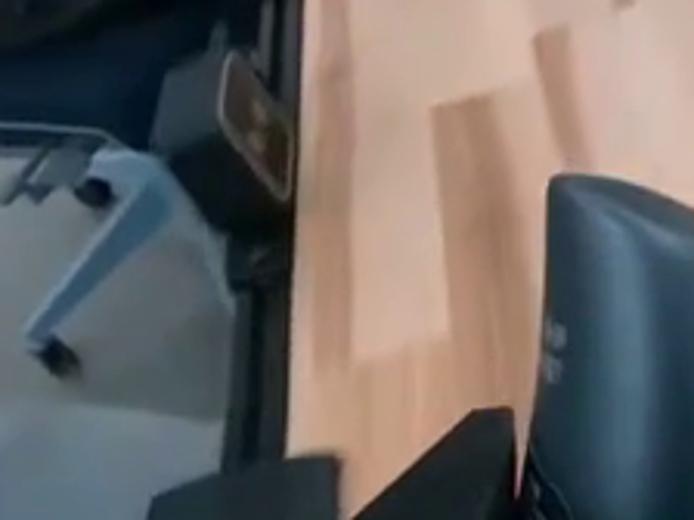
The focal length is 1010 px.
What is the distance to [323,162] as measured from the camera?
0.394 m

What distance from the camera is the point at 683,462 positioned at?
0.256 feet

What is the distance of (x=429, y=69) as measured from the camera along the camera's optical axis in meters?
0.406

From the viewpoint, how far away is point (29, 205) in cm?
213.0

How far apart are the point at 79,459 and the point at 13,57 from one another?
26.65 inches

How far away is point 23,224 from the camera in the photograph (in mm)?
2098

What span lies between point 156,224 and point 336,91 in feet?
4.315

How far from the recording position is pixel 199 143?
34.3cm

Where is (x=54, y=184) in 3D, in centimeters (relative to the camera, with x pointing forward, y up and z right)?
(133.9, 9.4, -35.1)

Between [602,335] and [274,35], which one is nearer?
[602,335]

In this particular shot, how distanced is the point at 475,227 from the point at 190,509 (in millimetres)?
125

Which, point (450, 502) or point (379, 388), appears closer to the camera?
point (450, 502)

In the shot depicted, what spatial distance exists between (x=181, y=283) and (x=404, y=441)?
1.518m

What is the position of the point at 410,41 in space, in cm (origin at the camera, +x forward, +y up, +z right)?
(42.4, 9.1, 2.8)

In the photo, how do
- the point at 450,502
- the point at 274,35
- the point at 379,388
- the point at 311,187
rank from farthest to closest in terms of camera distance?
1. the point at 274,35
2. the point at 311,187
3. the point at 379,388
4. the point at 450,502

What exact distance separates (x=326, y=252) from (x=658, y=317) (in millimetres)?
279

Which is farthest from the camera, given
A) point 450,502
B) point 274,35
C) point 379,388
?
point 274,35

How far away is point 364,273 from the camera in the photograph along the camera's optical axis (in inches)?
13.58

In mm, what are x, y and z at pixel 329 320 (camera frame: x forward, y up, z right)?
(337, -20, -4)

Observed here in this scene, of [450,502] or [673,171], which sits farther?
[673,171]

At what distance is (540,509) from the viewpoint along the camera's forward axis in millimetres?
85

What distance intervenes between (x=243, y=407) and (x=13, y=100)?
1.015m

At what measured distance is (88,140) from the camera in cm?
121.5
